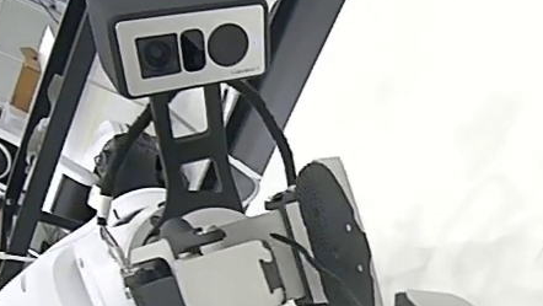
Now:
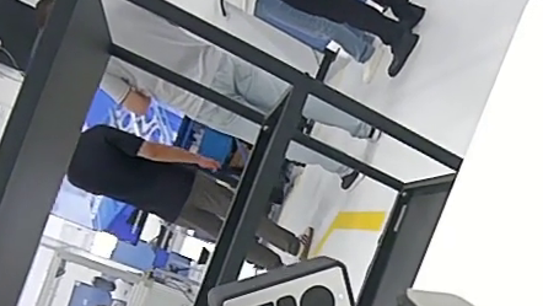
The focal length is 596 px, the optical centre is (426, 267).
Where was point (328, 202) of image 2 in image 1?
out of view
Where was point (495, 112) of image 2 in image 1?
out of view
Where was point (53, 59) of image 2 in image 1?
out of view
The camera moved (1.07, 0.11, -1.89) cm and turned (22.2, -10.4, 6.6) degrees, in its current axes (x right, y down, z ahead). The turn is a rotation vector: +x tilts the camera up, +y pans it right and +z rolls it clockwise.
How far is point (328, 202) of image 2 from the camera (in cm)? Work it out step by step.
Same point in image 1: out of view, so can't triangulate
Depth ≈ 260.9 cm
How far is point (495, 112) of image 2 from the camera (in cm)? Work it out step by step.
Same point in image 1: out of view, so can't triangulate
Depth ≈ 57.3 cm
